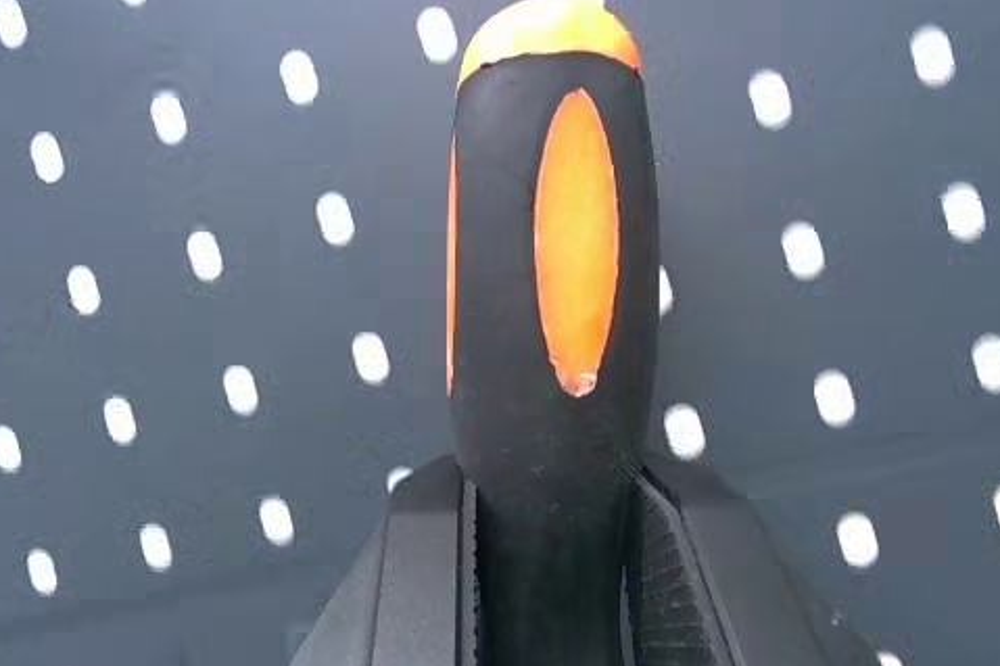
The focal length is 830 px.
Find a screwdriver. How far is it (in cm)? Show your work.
Location: (552, 180)
Edges: (456, 447), (639, 447)
Size in the image = 639 - 456 = 183 px
Actual size: about 1.9 cm
Depth = focal length * actual size / size in the image = 830 * 1.9 / 183 = 8.6 cm
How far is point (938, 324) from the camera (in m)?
0.130
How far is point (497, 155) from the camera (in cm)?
8.1
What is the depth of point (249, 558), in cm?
14.7
